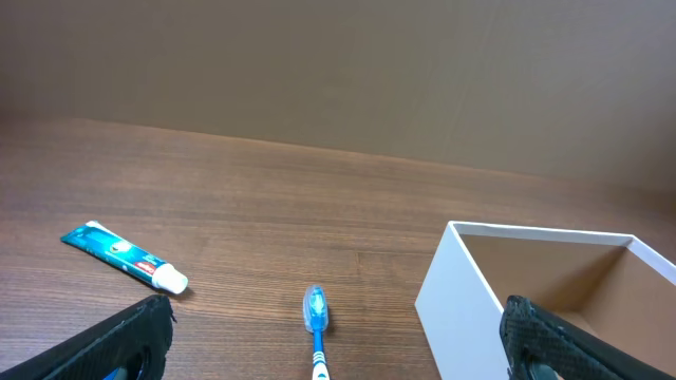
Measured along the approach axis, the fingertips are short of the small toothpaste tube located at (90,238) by 0.20 m.
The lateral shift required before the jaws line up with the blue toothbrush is 0.02 m left.
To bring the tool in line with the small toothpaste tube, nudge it left.
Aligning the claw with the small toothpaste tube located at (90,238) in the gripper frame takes 0.24 m left and 0.11 m down.
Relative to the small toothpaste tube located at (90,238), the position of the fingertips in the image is lower.
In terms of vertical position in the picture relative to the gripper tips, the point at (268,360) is further down.
